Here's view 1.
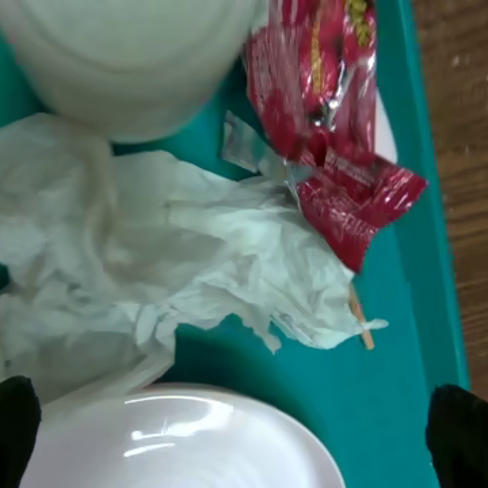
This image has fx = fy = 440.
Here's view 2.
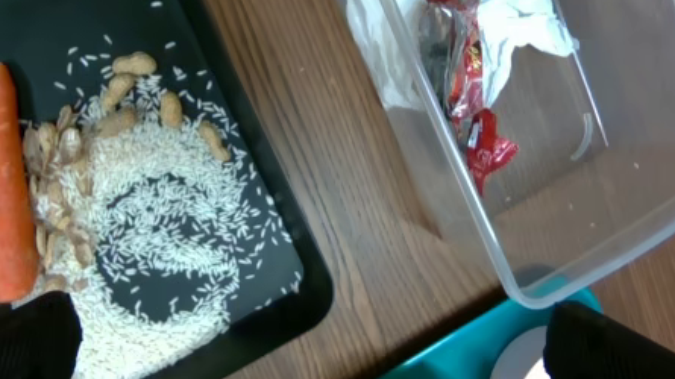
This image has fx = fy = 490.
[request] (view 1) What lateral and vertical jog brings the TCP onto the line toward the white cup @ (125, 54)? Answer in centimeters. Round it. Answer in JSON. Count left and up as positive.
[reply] {"left_cm": 2, "up_cm": 7}
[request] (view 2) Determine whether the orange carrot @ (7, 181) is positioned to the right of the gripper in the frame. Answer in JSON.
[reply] {"estimate": false}
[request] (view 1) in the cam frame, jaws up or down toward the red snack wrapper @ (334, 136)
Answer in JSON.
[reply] {"estimate": "up"}
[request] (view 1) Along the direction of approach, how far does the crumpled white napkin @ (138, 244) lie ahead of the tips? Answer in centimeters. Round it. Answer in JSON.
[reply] {"estimate_cm": 5}
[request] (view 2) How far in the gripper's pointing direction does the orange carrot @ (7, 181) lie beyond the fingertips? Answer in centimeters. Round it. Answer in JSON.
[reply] {"estimate_cm": 16}
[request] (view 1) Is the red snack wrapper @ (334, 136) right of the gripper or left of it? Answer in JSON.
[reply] {"estimate": "right"}
